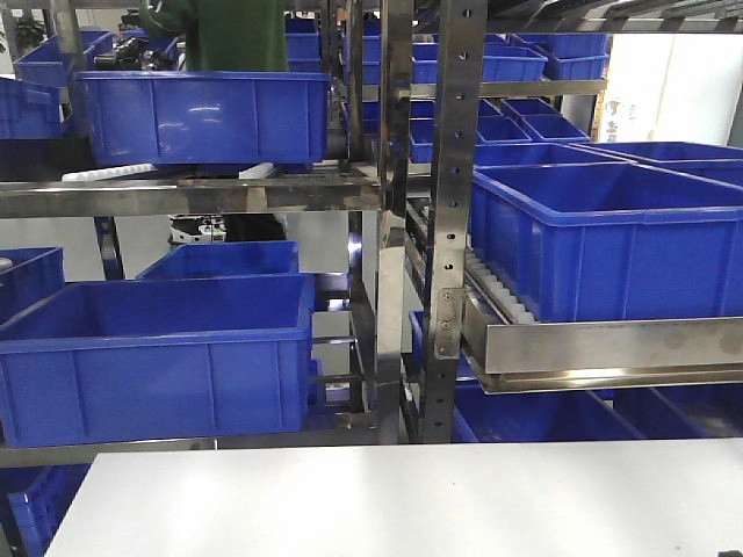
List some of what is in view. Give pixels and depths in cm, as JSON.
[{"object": "right blue plastic bin", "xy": [594, 240], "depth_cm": 74.4}, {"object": "large blue plastic bin", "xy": [167, 356], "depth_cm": 85.1}, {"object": "upper blue plastic bin", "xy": [134, 116], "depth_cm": 111.4}]
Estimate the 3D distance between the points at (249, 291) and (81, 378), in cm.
38.1
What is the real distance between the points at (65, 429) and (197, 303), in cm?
35.9
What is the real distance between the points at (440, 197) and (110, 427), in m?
0.60
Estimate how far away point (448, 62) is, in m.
0.73
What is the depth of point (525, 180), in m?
1.16
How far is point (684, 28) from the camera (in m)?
1.45
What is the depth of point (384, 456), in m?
0.78
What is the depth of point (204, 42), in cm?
205.3
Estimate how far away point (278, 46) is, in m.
2.19
